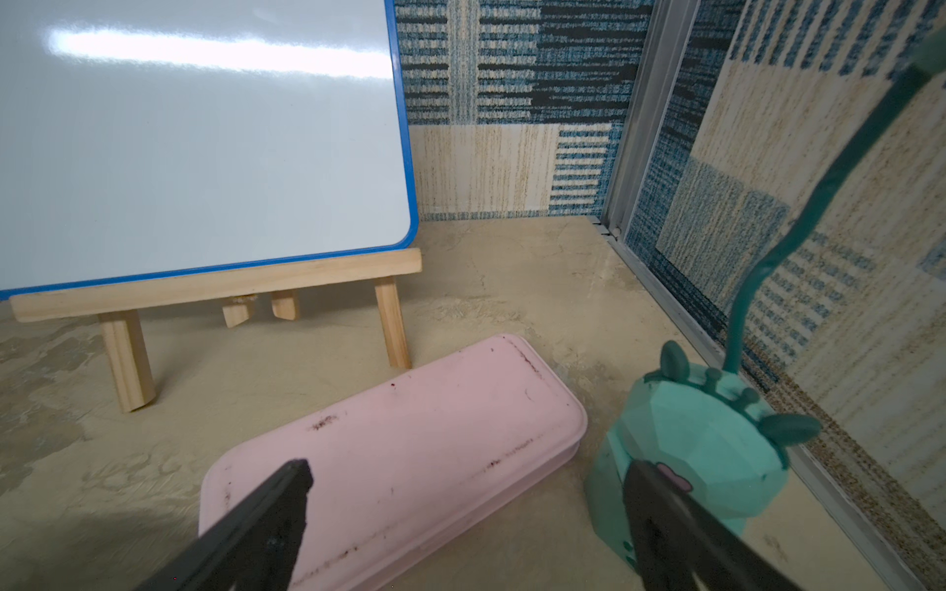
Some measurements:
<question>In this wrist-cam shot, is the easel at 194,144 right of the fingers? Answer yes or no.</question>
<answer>no</answer>
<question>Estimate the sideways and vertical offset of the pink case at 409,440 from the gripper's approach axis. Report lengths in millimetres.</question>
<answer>left 33 millimetres, down 63 millimetres</answer>
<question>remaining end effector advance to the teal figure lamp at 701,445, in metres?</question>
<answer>0.024 metres</answer>
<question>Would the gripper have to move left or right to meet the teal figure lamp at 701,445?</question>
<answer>right</answer>
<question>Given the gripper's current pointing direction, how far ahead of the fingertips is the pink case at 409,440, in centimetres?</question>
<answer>6.8 centimetres</answer>
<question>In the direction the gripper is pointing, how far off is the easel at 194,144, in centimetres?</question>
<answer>14.3 centimetres</answer>
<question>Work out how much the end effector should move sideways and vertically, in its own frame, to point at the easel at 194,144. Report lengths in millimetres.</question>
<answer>left 160 millimetres, up 74 millimetres</answer>
